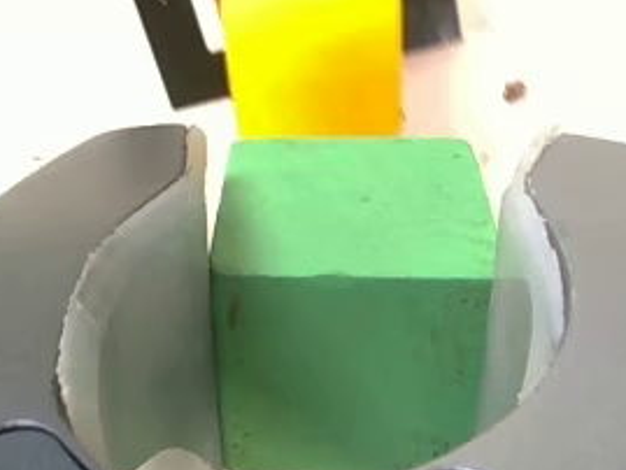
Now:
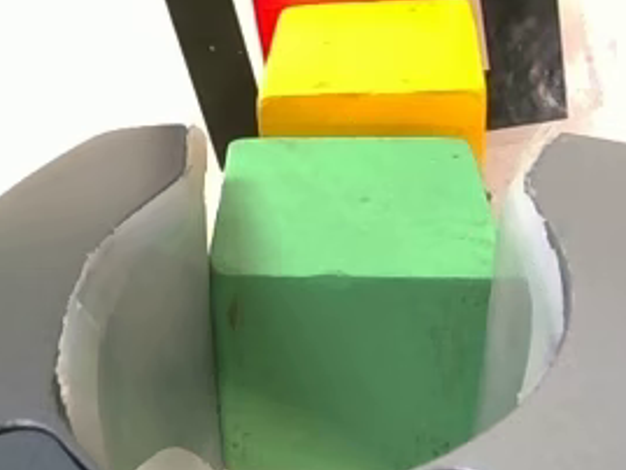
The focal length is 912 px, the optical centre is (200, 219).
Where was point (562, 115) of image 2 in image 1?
[458, 40]
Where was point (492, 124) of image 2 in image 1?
[406, 55]
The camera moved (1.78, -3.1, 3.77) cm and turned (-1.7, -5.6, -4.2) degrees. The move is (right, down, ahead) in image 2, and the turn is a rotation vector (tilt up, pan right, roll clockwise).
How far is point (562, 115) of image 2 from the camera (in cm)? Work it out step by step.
Same point in image 1: (458, 40)
Lens distortion: small
Corrected for the turn = (458, 40) rotated by (1.7, 5.6, 4.2) degrees = (573, 29)
Disparity in y = 29 - 115 = -86 px
Pixels from centre = 29 - 219 = -190 px
Depth = (focal length · move down - pixels from centre · move ahead) / disparity = (912 · (-3.1) - (-190) · 3.77) / (-86) = (-2827.2 - (-716.3)) / (-86) = -2110.9 / (-86) = 24.5 cm
